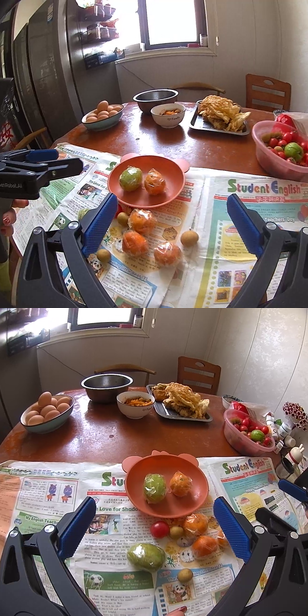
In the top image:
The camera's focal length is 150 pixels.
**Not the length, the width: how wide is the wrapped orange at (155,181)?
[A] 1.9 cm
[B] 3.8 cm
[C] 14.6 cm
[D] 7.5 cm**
[B] 3.8 cm

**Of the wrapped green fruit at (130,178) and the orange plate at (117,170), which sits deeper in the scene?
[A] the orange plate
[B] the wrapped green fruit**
[A] the orange plate

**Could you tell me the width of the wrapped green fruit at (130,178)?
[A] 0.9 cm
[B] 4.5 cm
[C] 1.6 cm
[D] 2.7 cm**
[B] 4.5 cm

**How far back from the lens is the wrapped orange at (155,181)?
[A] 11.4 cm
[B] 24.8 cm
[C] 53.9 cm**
[B] 24.8 cm

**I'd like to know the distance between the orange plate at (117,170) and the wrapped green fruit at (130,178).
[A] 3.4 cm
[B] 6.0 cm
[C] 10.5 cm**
[B] 6.0 cm

